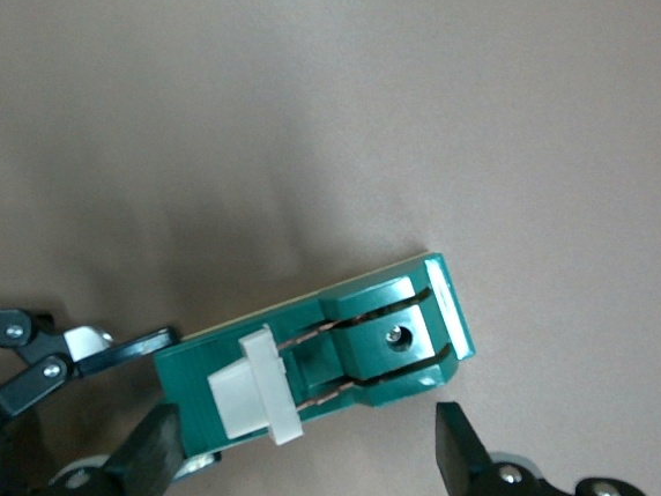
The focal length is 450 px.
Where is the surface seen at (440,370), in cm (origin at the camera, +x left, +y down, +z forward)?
(-3.8, 4.2, 15.3)

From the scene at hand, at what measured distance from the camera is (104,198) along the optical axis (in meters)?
0.198

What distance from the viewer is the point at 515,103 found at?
0.658 feet

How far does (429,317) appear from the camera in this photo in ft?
0.512

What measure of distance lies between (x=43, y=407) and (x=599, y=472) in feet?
0.828

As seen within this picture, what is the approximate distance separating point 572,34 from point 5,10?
0.253 metres

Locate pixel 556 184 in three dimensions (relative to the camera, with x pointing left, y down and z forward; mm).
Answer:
(-102, -29, 200)

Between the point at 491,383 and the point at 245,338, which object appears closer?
the point at 245,338

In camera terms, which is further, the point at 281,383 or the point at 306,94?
the point at 306,94

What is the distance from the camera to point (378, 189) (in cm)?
20.0

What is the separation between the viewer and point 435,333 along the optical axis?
0.156 m

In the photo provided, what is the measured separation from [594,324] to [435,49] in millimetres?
144

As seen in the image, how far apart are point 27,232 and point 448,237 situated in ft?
0.614

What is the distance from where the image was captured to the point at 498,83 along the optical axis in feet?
0.658

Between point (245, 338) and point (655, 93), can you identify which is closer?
point (245, 338)

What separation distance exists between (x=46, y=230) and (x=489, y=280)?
0.198 metres

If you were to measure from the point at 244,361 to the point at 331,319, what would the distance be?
3.4 centimetres

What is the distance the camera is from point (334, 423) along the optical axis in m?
0.198

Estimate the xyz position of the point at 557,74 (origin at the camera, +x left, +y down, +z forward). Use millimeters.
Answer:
(-103, -78, 201)

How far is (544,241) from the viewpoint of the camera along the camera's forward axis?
20.0cm

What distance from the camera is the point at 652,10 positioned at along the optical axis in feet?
0.661
